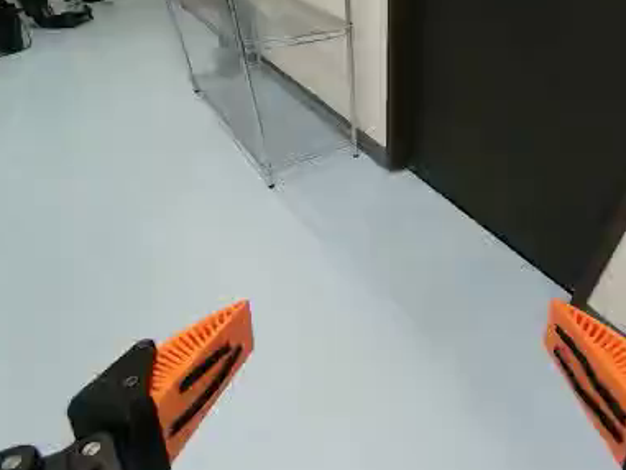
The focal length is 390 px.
Could you tell me how far apart the shut door at <557, 9> and the point at <557, 230> really are?
Options: 1.8 ft | 1.0 ft
-> 1.8 ft
Of the shut door at <557, 9> and the point at <20, 107>, which lies nearer to the camera?
Options: the shut door at <557, 9> | the point at <20, 107>
-> the shut door at <557, 9>
Q: distance between the point at <74, 321> and the point at <137, 262>?
Options: 0.8 ft | 0.5 ft
-> 0.8 ft
What's the depth of the point at <25, 7> in this frame?
Options: 5.4 ft | 11.9 ft | 8.0 ft | 17.7 ft
-> 11.9 ft
Give me the depth of the point at <137, 262>.
Options: 7.6 ft | 4.5 ft
-> 4.5 ft
What is the distance between the point at <220, 437> and the point at <4, 339>, measured point to point?
Options: 4.1 ft | 2.4 ft
-> 2.4 ft
Work out how far the point at <220, 437> is from the camera's viewpoint.
Options: 8.4 ft | 6.0 ft | 3.0 ft | 4.2 ft
-> 3.0 ft
